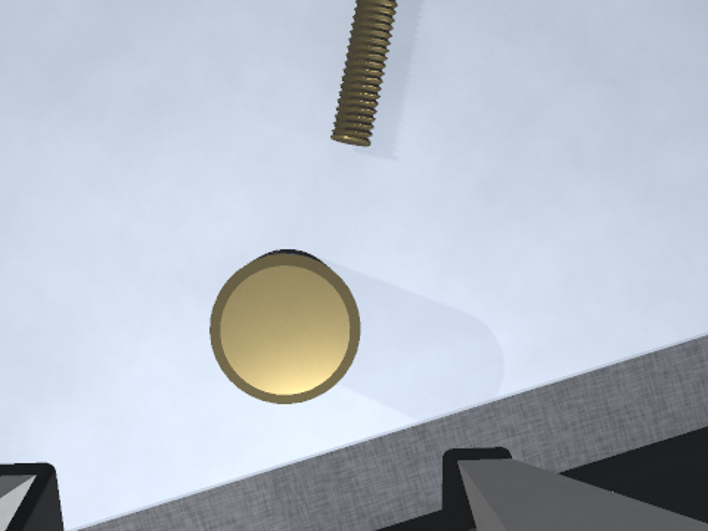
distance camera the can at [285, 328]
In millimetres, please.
Roughly 312 millimeters.
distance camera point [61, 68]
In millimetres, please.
Roughly 435 millimeters.
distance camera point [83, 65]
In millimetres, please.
Roughly 436 millimeters.
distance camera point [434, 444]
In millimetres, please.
Roughly 1254 millimeters.
